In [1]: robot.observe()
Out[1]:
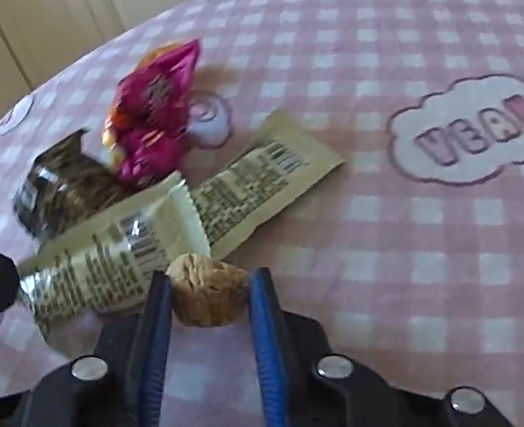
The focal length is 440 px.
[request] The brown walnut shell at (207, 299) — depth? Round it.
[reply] 12 cm
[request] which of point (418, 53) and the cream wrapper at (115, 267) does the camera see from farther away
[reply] point (418, 53)
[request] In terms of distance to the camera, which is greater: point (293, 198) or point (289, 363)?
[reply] point (293, 198)
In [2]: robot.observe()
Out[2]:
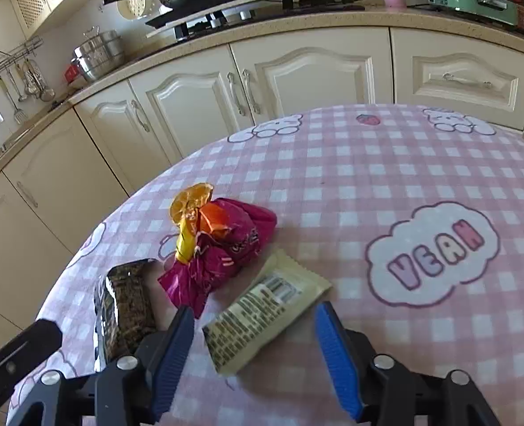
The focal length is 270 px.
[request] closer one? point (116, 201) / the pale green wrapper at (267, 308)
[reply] the pale green wrapper at (267, 308)
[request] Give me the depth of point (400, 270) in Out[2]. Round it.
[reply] 13 cm
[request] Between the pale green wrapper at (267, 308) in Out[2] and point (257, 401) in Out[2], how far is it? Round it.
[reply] 4 cm
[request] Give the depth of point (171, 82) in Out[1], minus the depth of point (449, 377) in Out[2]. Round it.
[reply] 11 cm
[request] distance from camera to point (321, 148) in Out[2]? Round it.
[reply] 22 cm
